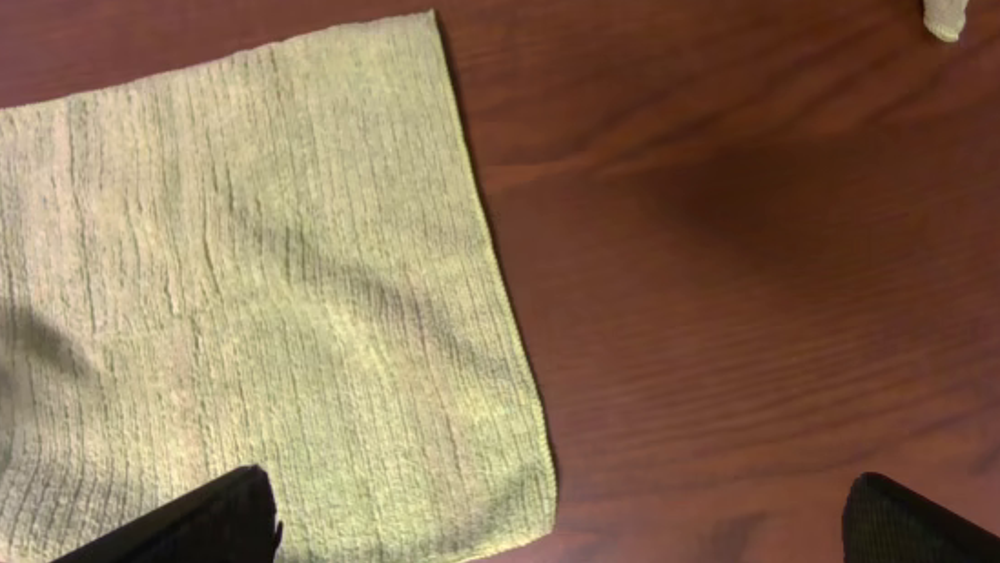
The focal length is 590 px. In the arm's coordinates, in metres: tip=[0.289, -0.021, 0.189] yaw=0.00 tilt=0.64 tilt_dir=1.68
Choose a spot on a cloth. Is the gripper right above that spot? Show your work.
Cloth: at (244, 307)
Where the gripper would land: (588, 456)
Gap right in the picture ≈ -0.183 m
Gap up in the picture ≈ 0.075 m
Picture right, in the arm's axes = (cos(yaw), sin(yaw)) = (cos(0.00), sin(0.00)) = (1.000, 0.000)
Picture up, in the arm's axes = (-sin(yaw), cos(yaw)) = (0.000, 1.000)
Move = gap right × picture right + gap up × picture up = -0.183 × (1.000, 0.000) + 0.075 × (0.000, 1.000) = (-0.183, 0.075) m
Target = tip + move = (0.289, -0.021) + (-0.183, 0.075) = (0.106, 0.054) m
Distance to move = √((-0.183)² + 0.075²) = 0.198 m
Lined up (within 0.02 m)? 0.198 ≥ 0.02, so no
